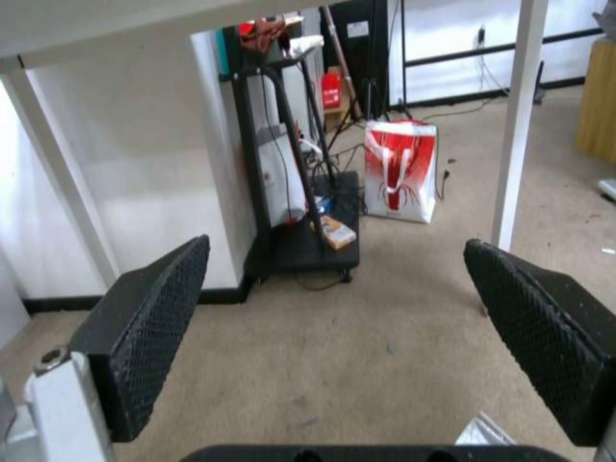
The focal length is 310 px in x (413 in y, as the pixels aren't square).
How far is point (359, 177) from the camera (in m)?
1.693
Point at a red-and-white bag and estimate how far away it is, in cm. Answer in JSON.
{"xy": [401, 148], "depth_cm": 122.3}
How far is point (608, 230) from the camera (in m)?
1.079
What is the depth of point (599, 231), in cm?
108.0
